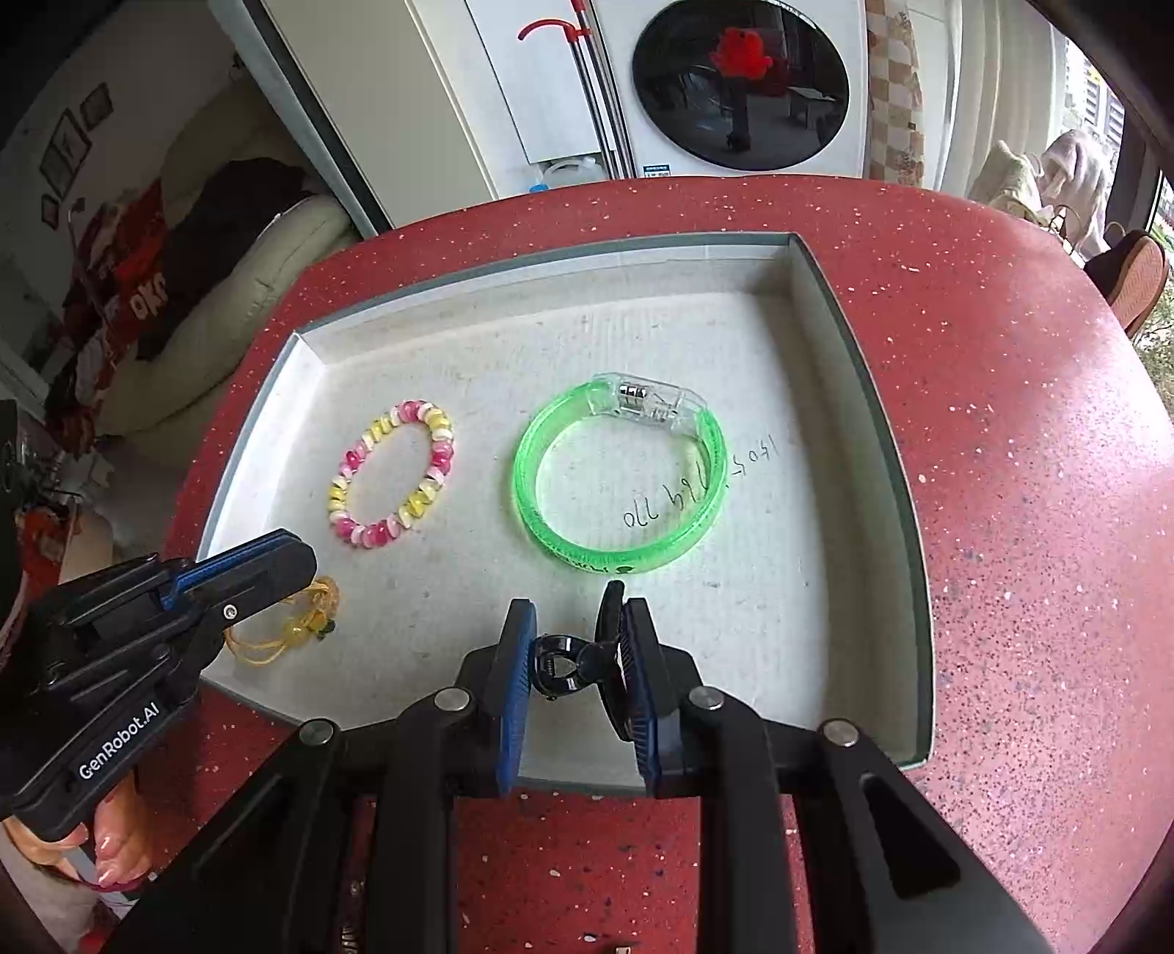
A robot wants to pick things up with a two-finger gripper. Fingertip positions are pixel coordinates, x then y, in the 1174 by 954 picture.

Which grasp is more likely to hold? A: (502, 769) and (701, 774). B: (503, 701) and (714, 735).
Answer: A

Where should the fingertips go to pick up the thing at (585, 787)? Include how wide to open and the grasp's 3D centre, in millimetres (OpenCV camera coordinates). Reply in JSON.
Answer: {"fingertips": [[596, 814], [599, 737]], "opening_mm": 26, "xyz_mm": [7, 83, 118]}

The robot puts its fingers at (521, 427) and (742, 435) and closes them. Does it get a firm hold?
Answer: Yes

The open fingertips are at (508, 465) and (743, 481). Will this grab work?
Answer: Yes

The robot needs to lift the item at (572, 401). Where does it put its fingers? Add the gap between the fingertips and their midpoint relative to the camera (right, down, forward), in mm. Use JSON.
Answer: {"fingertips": [[505, 509], [734, 437]], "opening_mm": 90, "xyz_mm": [16, -10, 163]}

